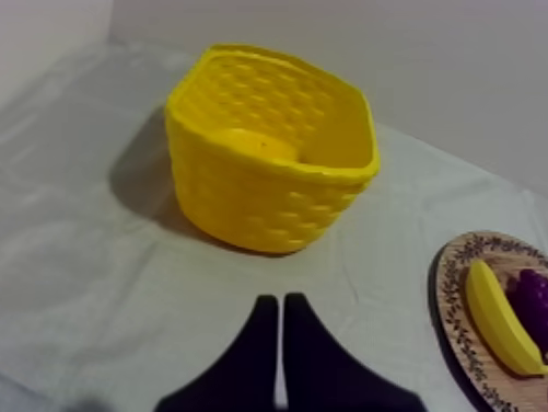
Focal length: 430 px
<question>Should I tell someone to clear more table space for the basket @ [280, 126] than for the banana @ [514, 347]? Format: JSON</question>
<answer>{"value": "yes"}</answer>
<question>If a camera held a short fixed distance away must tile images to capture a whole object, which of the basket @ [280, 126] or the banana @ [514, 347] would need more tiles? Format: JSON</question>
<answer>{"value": "the basket"}</answer>
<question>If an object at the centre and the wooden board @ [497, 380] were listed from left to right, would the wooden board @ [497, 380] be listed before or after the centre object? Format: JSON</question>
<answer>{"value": "after"}</answer>
